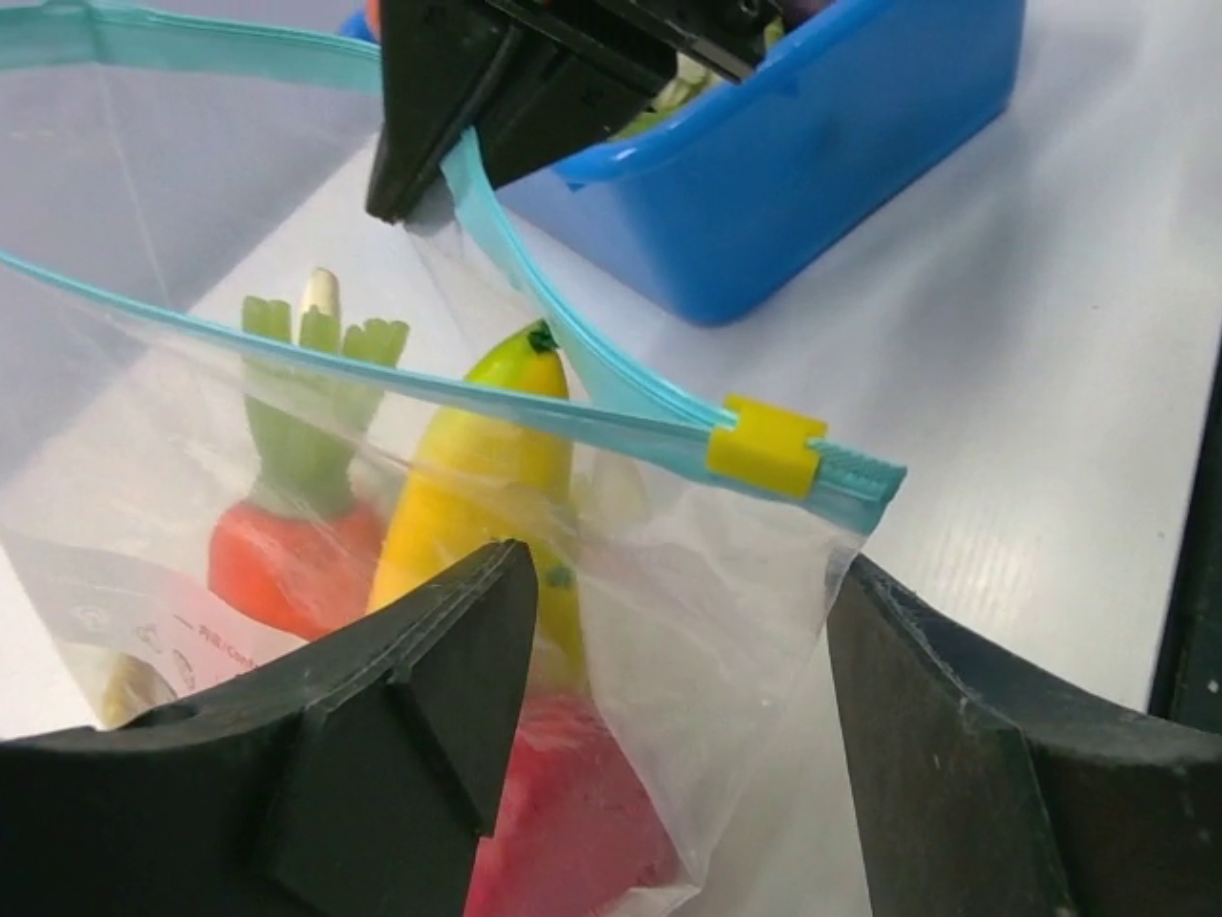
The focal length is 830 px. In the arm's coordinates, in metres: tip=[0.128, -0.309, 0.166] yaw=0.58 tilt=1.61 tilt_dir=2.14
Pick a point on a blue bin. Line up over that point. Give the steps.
Blue bin: at (705, 205)
Spot straight below the gripper: (839, 834)
Gap right in the picture ≈ -0.020 m
Gap up in the picture ≈ 0.243 m
Picture right, in the arm's axes = (cos(yaw), sin(yaw)) = (cos(0.58), sin(0.58)) = (0.836, 0.548)
Picture up, in the arm's axes = (-sin(yaw), cos(yaw)) = (-0.548, 0.836)
Move = gap right × picture right + gap up × picture up = -0.020 × (0.836, 0.548) + 0.243 × (-0.548, 0.836) = (-0.150, 0.192) m
New position = tip + move = (0.128, -0.309) + (-0.150, 0.192) = (-0.022, -0.117) m
Length of the move = √((-0.150)² + 0.192²) = 0.244 m
Lined up before the move (within 0.02 m)? 0.244 ≥ 0.02, so no
